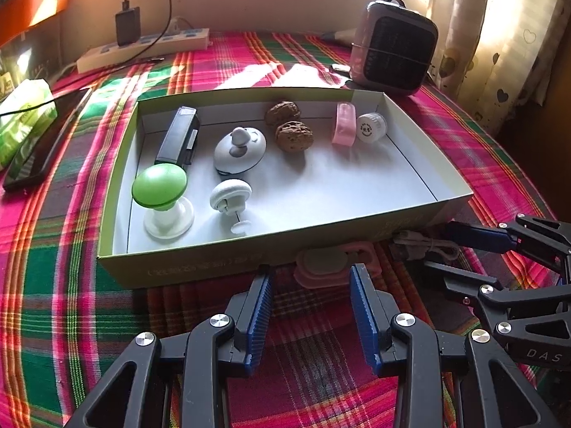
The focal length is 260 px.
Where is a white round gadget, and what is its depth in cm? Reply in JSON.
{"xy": [240, 149], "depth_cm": 16.6}
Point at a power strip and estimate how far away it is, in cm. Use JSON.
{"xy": [194, 38], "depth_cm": 32.0}
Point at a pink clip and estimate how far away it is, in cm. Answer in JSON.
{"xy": [347, 123], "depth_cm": 21.1}
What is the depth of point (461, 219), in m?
0.20
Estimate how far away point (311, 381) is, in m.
0.10
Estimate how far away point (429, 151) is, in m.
0.20
